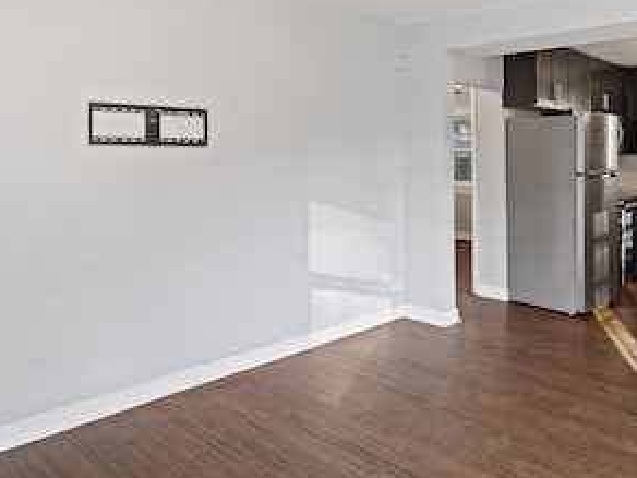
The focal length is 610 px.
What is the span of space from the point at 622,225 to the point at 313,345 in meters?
3.43

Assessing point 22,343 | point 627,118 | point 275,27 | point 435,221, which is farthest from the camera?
point 627,118

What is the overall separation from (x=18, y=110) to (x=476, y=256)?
4289 mm

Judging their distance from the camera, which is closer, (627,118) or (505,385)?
(505,385)

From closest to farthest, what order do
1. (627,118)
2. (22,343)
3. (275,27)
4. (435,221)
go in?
(22,343) < (275,27) < (435,221) < (627,118)

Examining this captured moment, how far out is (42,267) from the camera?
130 inches

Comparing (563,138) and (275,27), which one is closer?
(275,27)

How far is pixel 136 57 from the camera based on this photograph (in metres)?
3.48

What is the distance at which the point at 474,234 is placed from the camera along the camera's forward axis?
6.00 m

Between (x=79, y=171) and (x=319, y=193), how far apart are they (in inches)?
68.6

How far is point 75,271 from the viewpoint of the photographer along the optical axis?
3408 millimetres

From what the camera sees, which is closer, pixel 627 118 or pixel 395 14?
pixel 395 14

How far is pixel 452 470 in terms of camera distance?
2.86 m

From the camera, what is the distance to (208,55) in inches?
149

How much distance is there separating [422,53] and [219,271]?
2.46 m

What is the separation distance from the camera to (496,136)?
18.5 ft

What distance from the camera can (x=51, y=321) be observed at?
336cm

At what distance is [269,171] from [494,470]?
2.33 metres

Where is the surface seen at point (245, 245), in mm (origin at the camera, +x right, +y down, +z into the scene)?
(-463, 20, 4140)

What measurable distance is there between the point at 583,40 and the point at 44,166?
3579 mm

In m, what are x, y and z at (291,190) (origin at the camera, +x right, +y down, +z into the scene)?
(-0.18, -0.36, 4.37)

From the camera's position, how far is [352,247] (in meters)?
4.86

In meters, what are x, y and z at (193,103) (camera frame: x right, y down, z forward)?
(-0.75, -0.84, 3.75)
